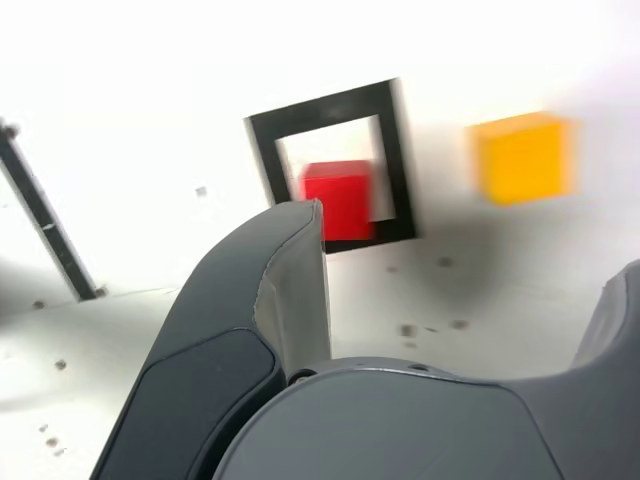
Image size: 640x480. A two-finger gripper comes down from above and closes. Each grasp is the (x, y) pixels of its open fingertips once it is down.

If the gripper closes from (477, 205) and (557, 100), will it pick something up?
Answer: Yes

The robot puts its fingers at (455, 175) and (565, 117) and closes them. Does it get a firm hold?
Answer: Yes

